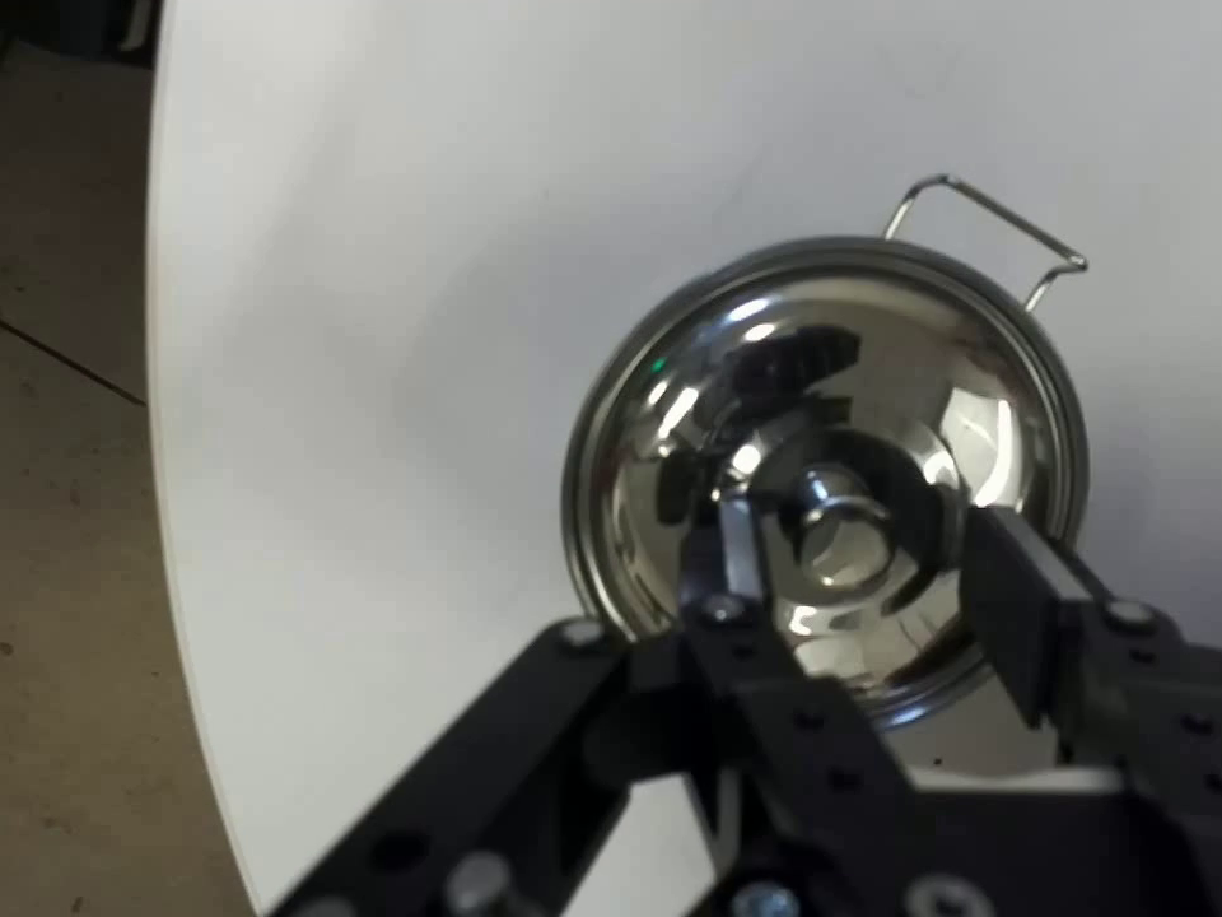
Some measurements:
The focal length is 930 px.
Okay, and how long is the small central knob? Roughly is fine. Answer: close to 1 inch
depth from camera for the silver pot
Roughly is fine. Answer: Approximately 7 inches.
